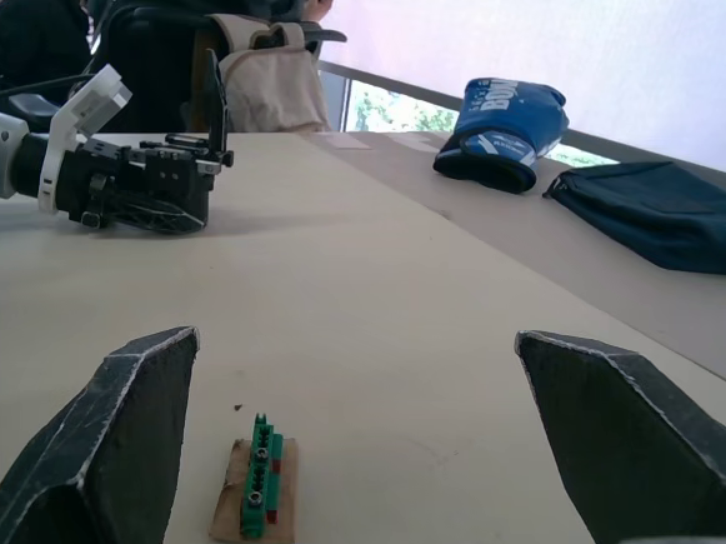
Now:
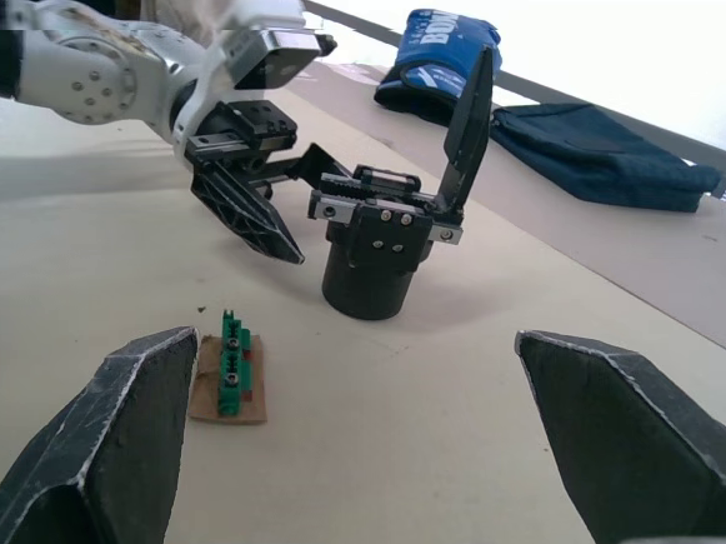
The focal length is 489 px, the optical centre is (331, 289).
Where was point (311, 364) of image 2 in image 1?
[348, 474]
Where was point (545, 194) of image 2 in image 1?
[621, 263]
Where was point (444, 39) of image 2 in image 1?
[504, 105]
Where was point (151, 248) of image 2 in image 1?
hidden
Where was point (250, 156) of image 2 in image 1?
moved
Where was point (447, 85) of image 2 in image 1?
[509, 151]
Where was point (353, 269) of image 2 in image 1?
moved
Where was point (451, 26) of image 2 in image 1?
[511, 94]
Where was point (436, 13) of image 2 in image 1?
[495, 81]
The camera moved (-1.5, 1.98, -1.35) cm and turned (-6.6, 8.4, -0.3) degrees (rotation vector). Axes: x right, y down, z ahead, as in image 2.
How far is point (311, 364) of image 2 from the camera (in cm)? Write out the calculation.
In image 1: (348, 474)
Lens distortion: small
With the camera's turn undone = (348, 474) rotated by (6.6, -8.4, 0.3) degrees = (276, 413)
Disparity in y = 413 - 364 = 49 px
Pixels from centre = 413 - 289 = 124 px
Depth = (focal length * move down - pixels from centre * move ahead) / disparity = (489 * 1.98 - 124 * (-1.35)) / 49 = (968.22 - (-167.4)) / 49 = 1135.62 / 49 = 23.2 cm
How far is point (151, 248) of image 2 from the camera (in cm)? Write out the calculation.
In image 1: hidden, so can't triangulate
Estimated depth ≈ 28.4 cm
